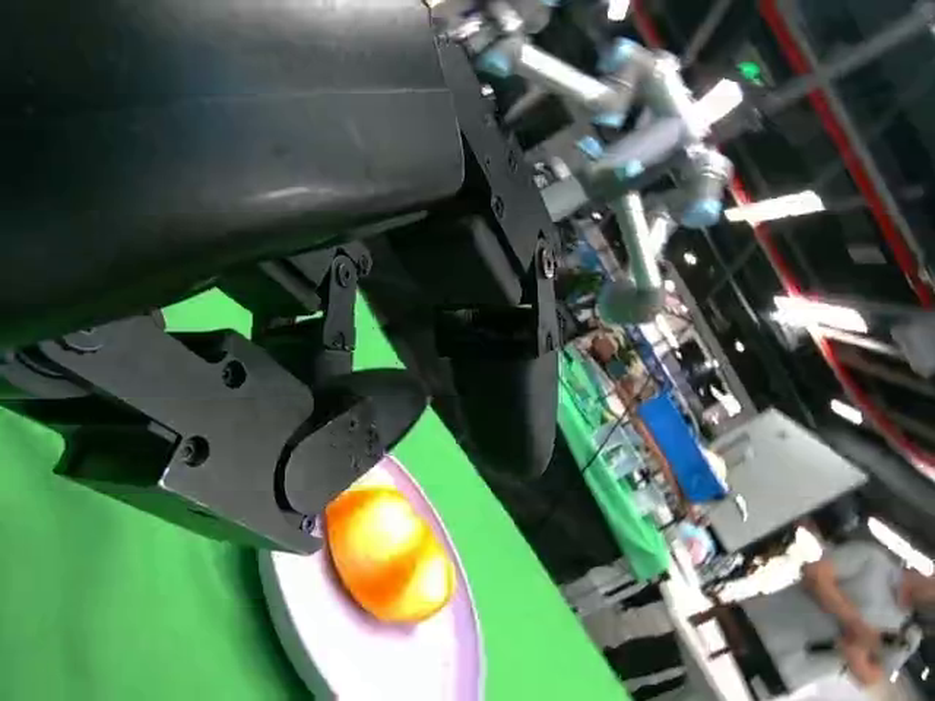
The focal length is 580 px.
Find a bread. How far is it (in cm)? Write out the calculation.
Location: (383, 555)
Edges: (339, 583), (433, 527)
Apparent span = √((433 - 339)² + (583 - 527)²) = 109 px
Real span ≈ 6.4 cm
Depth = focal length × real span / apparent span = 580 × 6.4 / 109 = 34.1 cm
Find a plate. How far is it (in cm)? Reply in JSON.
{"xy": [446, 665], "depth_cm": 35.4}
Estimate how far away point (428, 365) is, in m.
1.119
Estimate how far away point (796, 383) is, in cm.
556.3
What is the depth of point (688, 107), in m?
1.759
